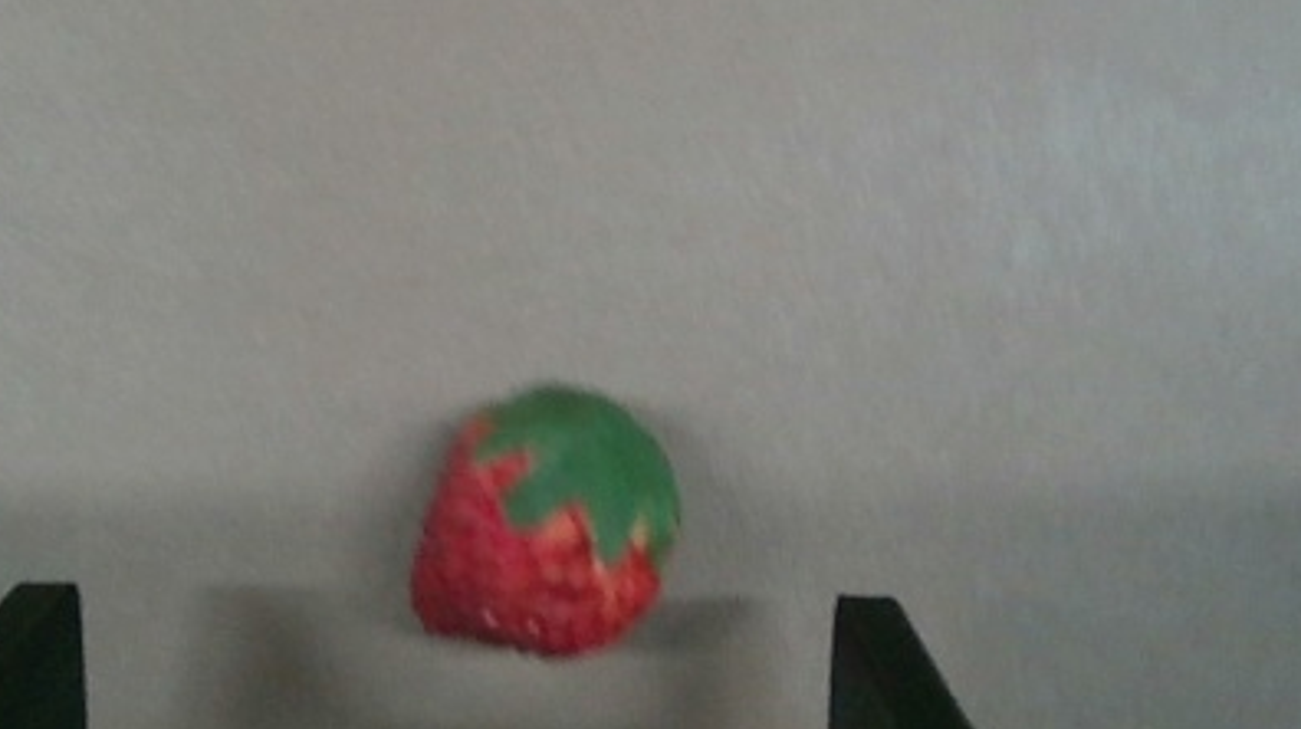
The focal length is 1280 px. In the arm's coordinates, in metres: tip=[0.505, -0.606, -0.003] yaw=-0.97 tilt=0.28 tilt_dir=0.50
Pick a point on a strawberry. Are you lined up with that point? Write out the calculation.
Strawberry: at (553, 517)
Where the gripper would land: (460, 660)
Error right in the image ~ 0.012 m
Error up in the image ~ 0.020 m
Image right, in the arm's axes = (cos(yaw), sin(yaw)) = (cos(-0.97), sin(-0.97)) = (0.565, -0.825)
Image up, in the arm's axes = (-sin(yaw), cos(yaw)) = (0.825, 0.565)
Move = error right * image right + error up * image up = 0.012 * (0.565, -0.825) + 0.020 * (0.825, 0.565) = (0.023, 0.001) m
Target = tip + move = (0.505, -0.606) + (0.023, 0.001) = (0.528, -0.605) m
Length of the move = sqrt(0.023**2 + 0.001**2) = 0.023 m
Lined up (within 0.02 m)? 0.023 >= 0.02, so no
